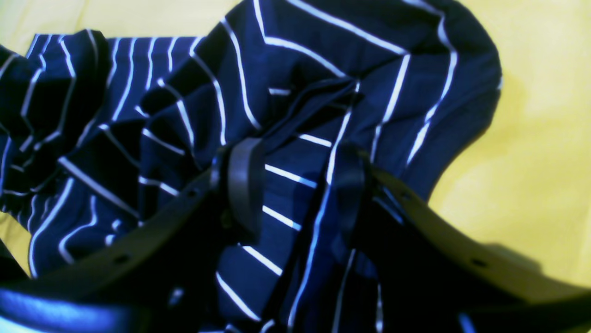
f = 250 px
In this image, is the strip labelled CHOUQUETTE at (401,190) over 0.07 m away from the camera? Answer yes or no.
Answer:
Strip labelled CHOUQUETTE not visible
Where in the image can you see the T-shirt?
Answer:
(286,92)
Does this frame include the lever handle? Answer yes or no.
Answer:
No
